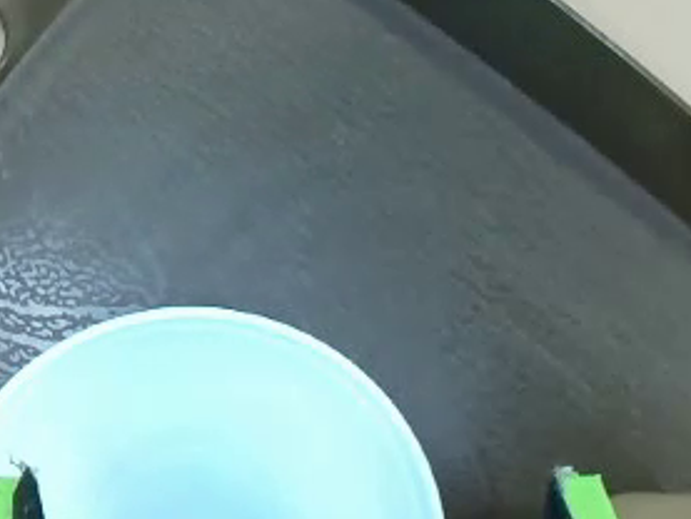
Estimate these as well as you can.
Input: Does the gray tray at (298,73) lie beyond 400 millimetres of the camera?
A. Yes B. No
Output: B
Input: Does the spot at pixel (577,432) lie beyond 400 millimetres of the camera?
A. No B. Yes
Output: A
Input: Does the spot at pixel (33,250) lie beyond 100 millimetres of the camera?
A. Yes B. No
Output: A
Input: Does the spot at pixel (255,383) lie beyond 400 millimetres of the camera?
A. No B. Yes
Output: A
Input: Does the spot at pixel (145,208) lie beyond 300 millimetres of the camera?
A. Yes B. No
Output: B
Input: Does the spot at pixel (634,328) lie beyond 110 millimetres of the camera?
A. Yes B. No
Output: A
